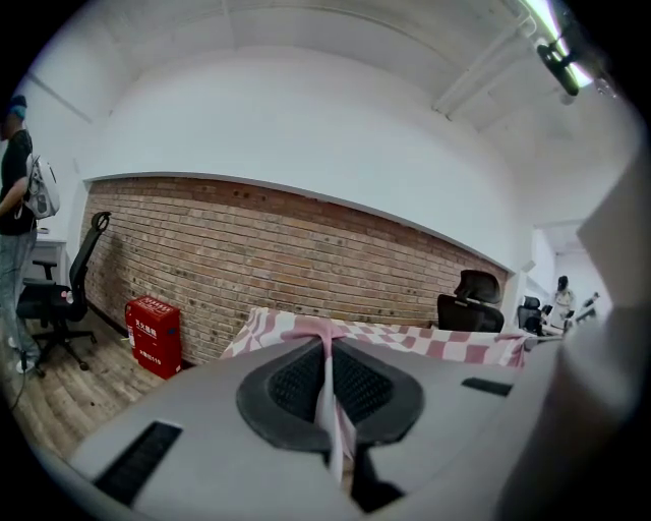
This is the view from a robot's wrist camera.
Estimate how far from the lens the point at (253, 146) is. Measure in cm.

75.6

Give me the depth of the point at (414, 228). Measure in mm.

1007

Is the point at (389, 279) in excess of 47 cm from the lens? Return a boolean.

True

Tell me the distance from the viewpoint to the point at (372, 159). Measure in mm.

873

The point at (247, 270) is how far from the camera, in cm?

90.6

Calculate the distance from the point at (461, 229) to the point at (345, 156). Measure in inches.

42.7

